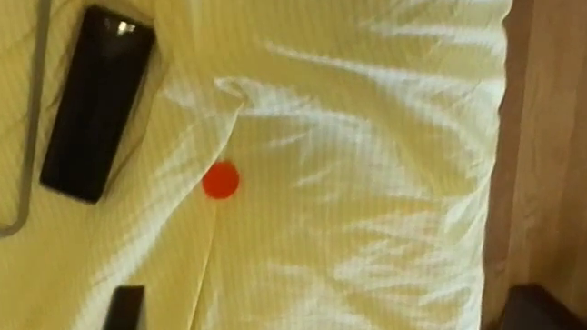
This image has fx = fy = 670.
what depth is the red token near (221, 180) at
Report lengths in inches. 22.5 inches
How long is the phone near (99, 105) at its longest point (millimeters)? 158 millimeters
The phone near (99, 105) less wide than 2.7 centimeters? no
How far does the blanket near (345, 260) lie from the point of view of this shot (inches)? 24.1 inches
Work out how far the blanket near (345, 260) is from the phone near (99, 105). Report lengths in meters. 0.263 meters
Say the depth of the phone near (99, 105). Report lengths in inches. 20.5 inches
